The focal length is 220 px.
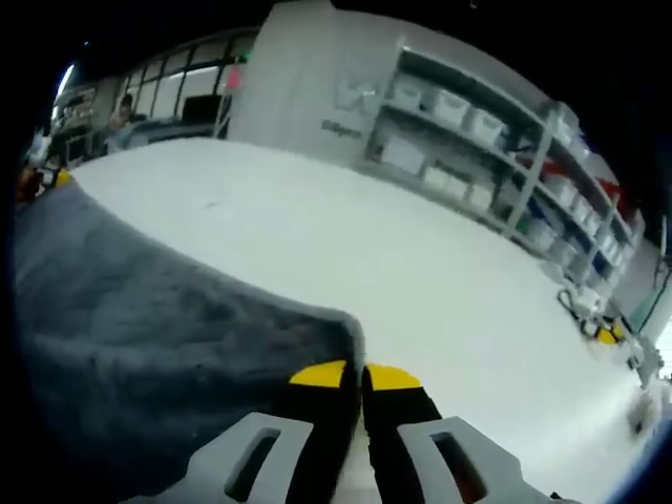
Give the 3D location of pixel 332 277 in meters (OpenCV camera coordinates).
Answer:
(-0.016, 0.014, 0.193)

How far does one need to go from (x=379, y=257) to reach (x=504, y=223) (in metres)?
2.00

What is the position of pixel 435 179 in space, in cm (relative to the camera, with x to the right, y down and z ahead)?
(77.8, -76.3, 186.1)

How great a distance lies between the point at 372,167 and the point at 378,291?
1726 millimetres

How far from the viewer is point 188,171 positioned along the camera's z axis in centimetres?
32.1

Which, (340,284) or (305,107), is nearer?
(340,284)

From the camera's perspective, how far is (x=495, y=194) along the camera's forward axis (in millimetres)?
2095

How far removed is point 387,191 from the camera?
0.59 metres

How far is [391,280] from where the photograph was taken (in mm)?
219

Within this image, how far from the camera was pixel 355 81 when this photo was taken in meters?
1.78

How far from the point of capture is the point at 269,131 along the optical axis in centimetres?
208.8

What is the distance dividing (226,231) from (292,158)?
0.55 metres

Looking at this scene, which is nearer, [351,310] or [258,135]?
[351,310]

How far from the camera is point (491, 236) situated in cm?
62.9

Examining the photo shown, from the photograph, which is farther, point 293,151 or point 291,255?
point 293,151

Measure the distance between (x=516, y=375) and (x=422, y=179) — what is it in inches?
79.65

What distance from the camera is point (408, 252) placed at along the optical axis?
0.29m
